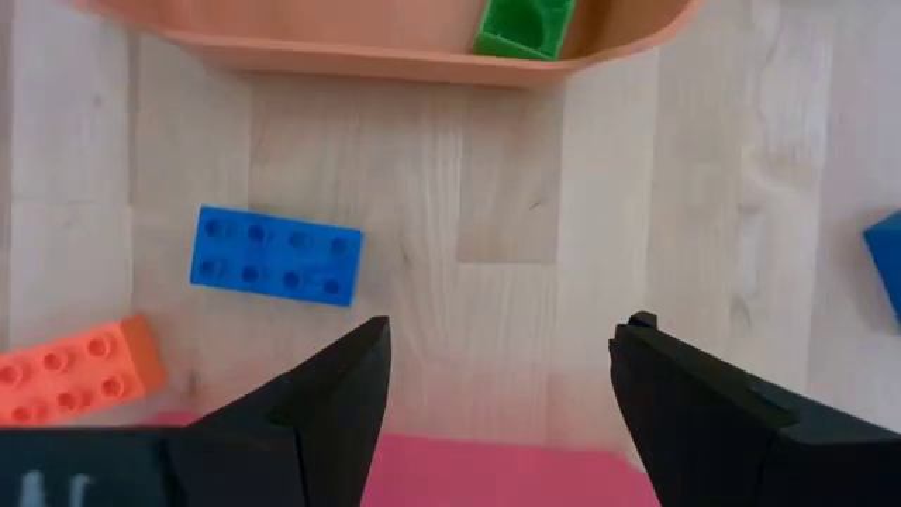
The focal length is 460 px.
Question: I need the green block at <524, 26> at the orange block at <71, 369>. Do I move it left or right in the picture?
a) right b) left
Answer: b)

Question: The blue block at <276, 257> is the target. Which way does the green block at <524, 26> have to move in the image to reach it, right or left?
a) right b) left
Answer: b)

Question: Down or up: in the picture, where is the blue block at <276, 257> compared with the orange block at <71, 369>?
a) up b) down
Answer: a)

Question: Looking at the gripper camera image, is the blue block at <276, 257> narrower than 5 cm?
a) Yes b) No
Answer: a)

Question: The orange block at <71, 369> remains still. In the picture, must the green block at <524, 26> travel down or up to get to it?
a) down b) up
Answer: a)

